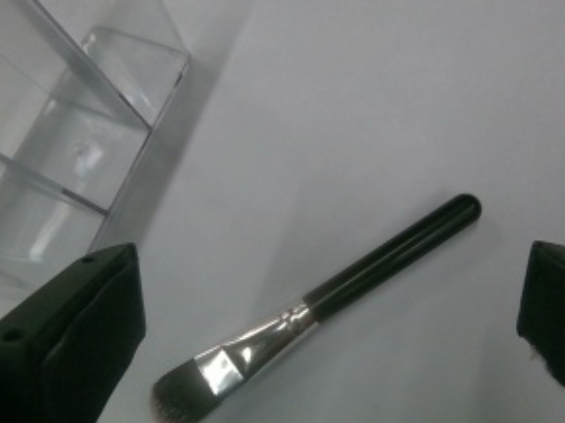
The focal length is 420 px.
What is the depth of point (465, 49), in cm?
18.1
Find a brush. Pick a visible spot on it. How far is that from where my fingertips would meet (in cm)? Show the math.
Where the fingertips would meet: pixel (323, 260), depth ≈ 11.4 cm
Brush: pixel (197, 385), depth ≈ 15.7 cm
Forward = object depth - fingertip depth = 15.7 - 11.4 = 4.3 cm
Right of the fingertips ≈ -4.4 cm
Down from the fingertips ≈ 4.9 cm
Total distance = sqrt(forward^2 + right^2 + down^2) = sqrt(4.3^2 + (-4.4)^2 + 4.9^2) = 7.9 cm
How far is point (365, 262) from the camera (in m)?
0.156
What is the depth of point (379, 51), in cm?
18.5
